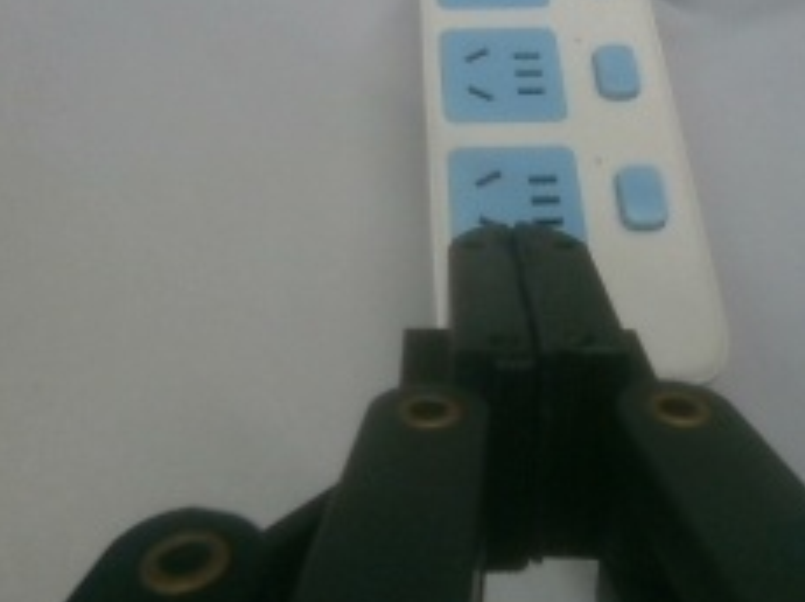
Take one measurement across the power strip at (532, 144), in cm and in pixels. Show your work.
Real span ≈ 6.9 cm
Edges: (431, 149), (679, 137)
Span in the image = √((679 − 431)² + (149 − 137)²) = 248 px
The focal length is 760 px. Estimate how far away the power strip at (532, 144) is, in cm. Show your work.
Depth = focal length × real span / span in the image = 760 × 6.9 / 248 = 21.1 cm
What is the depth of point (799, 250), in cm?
23.0
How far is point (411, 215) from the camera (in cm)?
22.9
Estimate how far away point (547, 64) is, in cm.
22.0
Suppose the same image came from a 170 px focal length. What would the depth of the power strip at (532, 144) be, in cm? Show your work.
Depth = focal length × real span / span in the image = 170 × 6.9 / 248 = 4.7 cm
